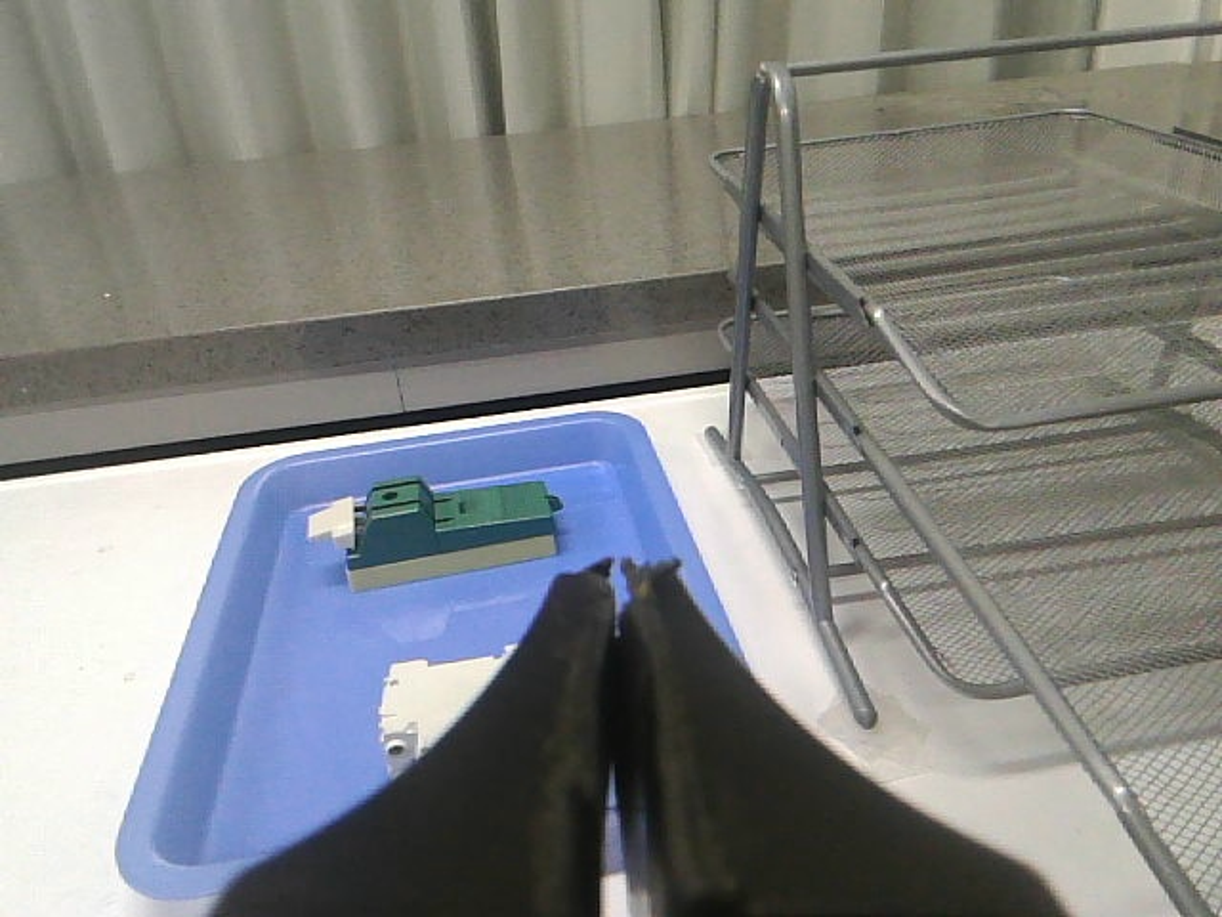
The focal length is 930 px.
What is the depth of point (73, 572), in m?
0.59
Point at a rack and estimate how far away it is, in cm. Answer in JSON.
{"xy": [1016, 467], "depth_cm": 56.9}
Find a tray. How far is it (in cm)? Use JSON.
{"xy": [264, 746], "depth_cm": 43.8}
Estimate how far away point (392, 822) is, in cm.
6.4
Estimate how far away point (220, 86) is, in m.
1.12
